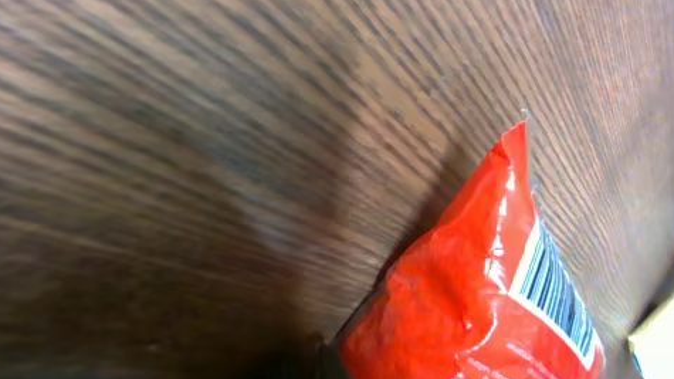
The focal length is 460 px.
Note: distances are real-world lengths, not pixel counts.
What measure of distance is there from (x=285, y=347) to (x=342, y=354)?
0.039 ft

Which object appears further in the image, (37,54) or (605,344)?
(605,344)

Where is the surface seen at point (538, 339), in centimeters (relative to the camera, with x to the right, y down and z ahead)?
(4.0, 3.0, 9.3)

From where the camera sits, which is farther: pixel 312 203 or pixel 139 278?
pixel 312 203

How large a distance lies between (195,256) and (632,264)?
32.3cm

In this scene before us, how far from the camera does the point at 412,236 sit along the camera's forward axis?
0.11 metres

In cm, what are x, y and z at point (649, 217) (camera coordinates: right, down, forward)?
(19.2, 1.8, 29.5)

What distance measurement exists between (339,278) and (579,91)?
10.8cm

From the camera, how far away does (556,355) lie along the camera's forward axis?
9.7 centimetres

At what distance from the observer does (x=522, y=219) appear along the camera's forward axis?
90mm

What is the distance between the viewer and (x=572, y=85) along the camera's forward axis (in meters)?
0.15

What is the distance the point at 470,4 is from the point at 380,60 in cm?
2.8

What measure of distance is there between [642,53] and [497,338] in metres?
0.15

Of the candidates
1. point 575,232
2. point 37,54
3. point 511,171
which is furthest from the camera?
point 575,232

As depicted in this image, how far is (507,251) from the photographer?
0.289 feet

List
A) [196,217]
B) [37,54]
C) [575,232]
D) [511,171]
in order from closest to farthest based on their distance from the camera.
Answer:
[37,54] → [196,217] → [511,171] → [575,232]

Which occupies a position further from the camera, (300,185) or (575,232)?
(575,232)

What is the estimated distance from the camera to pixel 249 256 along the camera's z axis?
7.9cm

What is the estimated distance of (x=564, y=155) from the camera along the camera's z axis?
0.16 m

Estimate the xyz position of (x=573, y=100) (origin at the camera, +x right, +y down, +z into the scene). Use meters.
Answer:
(0.076, -0.028, 0.153)

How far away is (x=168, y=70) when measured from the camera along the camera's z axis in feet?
0.19

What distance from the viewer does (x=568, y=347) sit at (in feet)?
0.33

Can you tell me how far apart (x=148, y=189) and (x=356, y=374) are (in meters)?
0.05
